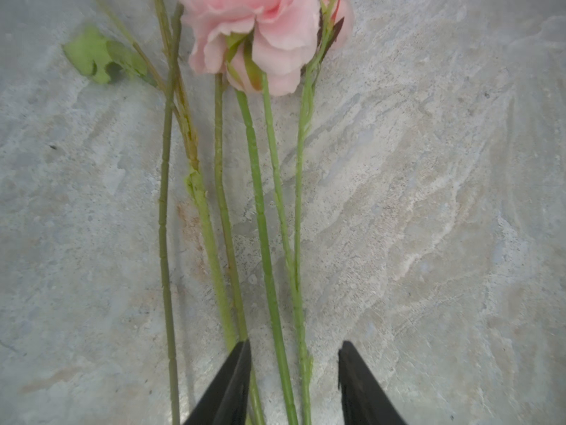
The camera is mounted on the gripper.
> What's the distance to point 163,242 from the camera position in centimeters? No need to be exact. Leave out the unit.
16
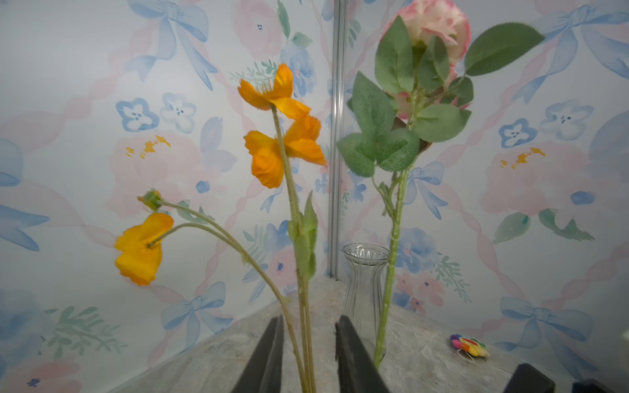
> What's the distance to point 89,191 from the camera position in centimeters? No need to be exact. Leave out the unit.
37
